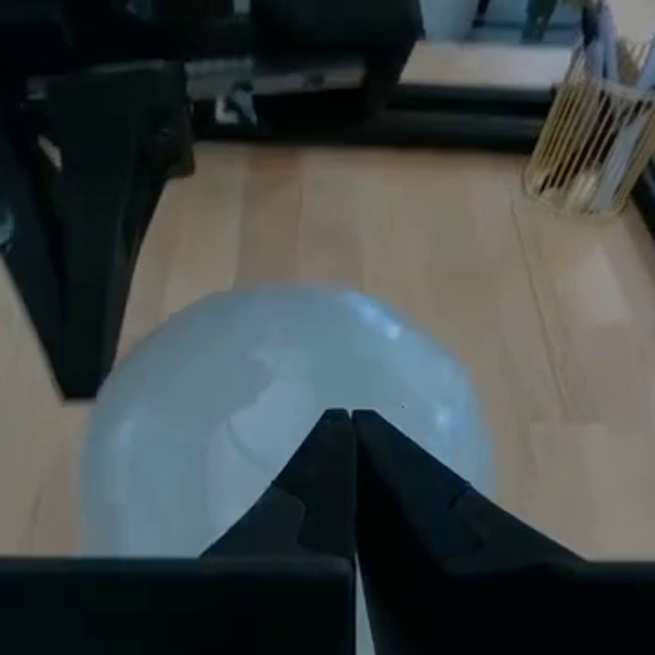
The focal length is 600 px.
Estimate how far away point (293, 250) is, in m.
0.41
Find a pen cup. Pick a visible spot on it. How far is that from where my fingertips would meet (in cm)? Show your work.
Where the fingertips would meet: at (350, 433), depth ~ 10.9 cm
Pen cup: at (610, 119), depth ~ 39.3 cm
Ahead = object depth - fingertip depth = 39.3 - 10.9 = 28.4 cm
Right of the fingertips ~ 20.1 cm
Down from the fingertips ~ -16.0 cm
Distance = sqrt(ahead**2 + right**2 + down**2) = sqrt(28.4**2 + 20.1**2 + (-16.0)**2) = 38.3 cm
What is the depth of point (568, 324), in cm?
37.3
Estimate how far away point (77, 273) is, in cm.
14.1
